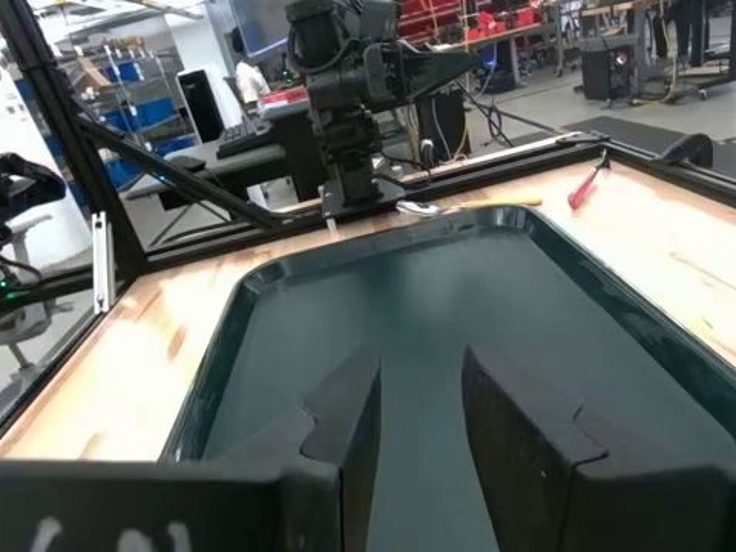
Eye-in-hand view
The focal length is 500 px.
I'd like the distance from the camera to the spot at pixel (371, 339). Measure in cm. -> 43.2 cm
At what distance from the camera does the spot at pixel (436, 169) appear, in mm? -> 862 mm
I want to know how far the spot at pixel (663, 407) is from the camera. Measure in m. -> 0.285 m
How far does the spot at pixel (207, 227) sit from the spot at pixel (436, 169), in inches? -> 16.3 in
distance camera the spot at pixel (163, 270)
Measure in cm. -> 76.2 cm
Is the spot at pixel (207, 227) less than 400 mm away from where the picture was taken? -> Nope
